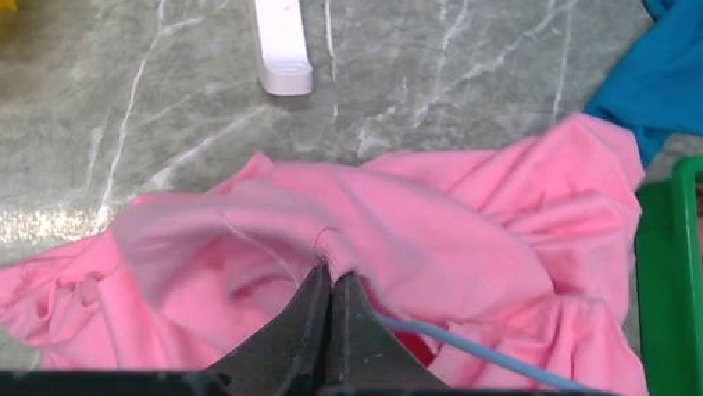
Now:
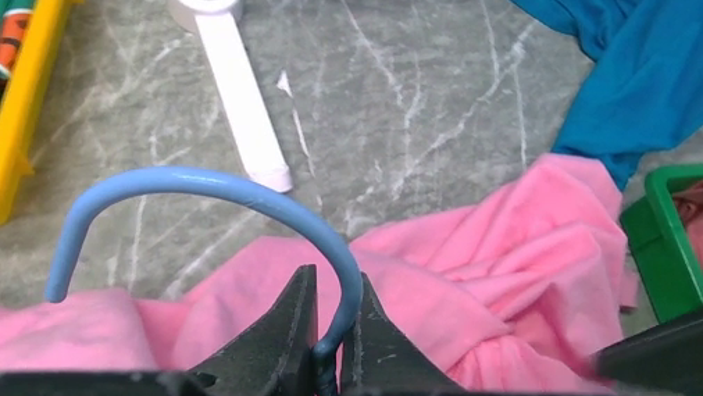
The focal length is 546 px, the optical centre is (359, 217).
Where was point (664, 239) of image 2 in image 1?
[674, 228]
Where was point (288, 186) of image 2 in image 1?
[307, 90]
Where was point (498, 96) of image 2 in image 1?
[545, 34]
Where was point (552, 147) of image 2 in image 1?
[586, 105]
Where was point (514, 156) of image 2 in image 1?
[546, 105]
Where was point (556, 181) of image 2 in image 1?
[584, 144]
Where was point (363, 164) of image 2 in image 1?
[389, 79]
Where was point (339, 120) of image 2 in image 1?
[374, 22]
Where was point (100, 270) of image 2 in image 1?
[83, 139]
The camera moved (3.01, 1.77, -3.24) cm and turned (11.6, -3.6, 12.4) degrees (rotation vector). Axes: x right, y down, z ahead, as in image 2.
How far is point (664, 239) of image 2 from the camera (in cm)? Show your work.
Match in image 1: (674, 228)
Lens distortion: small
With the camera's turn undone = (674, 228) rotated by (-11.6, 3.6, -12.4) degrees = (733, 266)
Parallax in x = 733 - 664 = 69 px
Pixels from centre = 733 - 359 = 374 px
Depth = (focal length · move right - pixels from centre · move ahead) / parallax = (546 · 3.01 - 374 · (-3.24)) / 69 = (1643.46 - (-1211.76)) / 69 = 2855.22 / 69 = 41.4 cm
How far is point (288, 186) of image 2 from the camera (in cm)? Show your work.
Match in image 1: (307, 90)
Lens distortion: small
With the camera's turn undone = (307, 90) rotated by (-11.6, 3.6, -12.4) degrees = (329, 212)
Parallax in x = 329 - 288 = 41 px
Pixels from centre = 329 - 359 = -30 px
Depth = (focal length · move right - pixels from centre · move ahead) / parallax = (546 · 3.01 - (-30) · (-3.24)) / 41 = (1643.46 - 97.2) / 41 = 1546.26 / 41 = 37.7 cm
